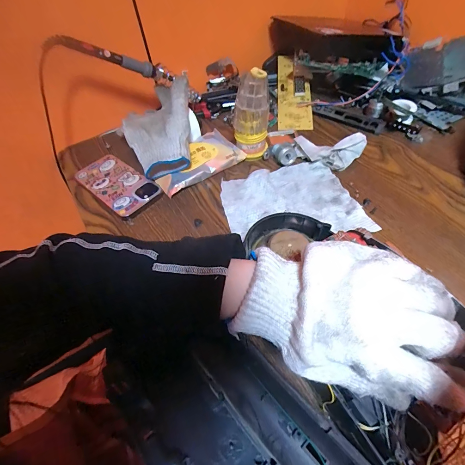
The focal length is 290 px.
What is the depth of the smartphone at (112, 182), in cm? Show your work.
Edge pixels: (91, 163), (144, 205)
Real size across the line of sight ≈ 10.5 cm
Size in the image = √((144 − 91)² + (205 − 163)²) = 68 px
Distance = focal length × real size / size in the image = 290 × 10.5 / 68 = 44.8 cm
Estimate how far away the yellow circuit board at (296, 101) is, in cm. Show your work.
Edge pixels: (292, 58), (294, 130)
Real size across the line of sight ≈ 13.6 cm
Size in the image = √((294 − 292)² + (130 − 58)²) = 72 px
Distance = focal length × real size / size in the image = 290 × 13.6 / 72 = 54.8 cm
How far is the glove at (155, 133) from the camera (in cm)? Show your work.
Edge pixels: (157, 85), (159, 177)
Real size across the line of sight ≈ 14.4 cm
Size in the image = √((159 − 157)² + (177 − 85)²) = 92 px
Distance = focal length × real size / size in the image = 290 × 14.4 / 92 = 45.4 cm
